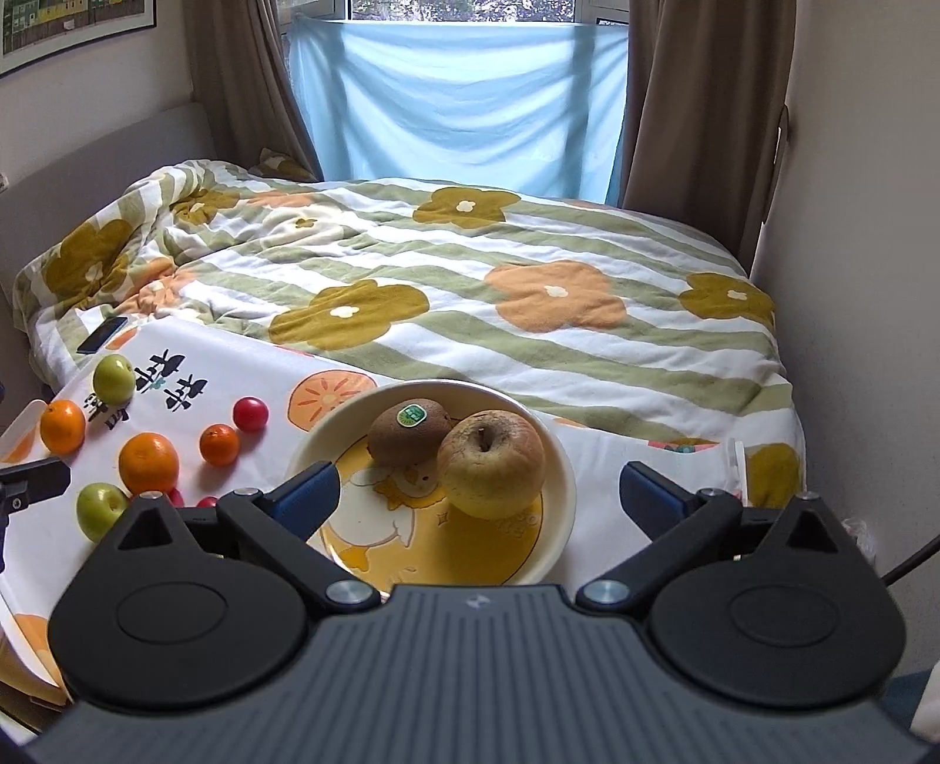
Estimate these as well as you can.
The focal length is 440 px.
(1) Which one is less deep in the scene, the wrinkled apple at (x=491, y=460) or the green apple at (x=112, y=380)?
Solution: The wrinkled apple.
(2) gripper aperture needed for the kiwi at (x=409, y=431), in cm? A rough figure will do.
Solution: 5 cm.
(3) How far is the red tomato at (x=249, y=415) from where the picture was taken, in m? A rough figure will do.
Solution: 0.34 m.
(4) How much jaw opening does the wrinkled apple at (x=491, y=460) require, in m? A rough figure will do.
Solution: 0.07 m.
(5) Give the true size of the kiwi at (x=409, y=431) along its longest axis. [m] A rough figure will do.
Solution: 0.06 m.
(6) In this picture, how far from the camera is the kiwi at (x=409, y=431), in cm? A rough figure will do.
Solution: 31 cm.
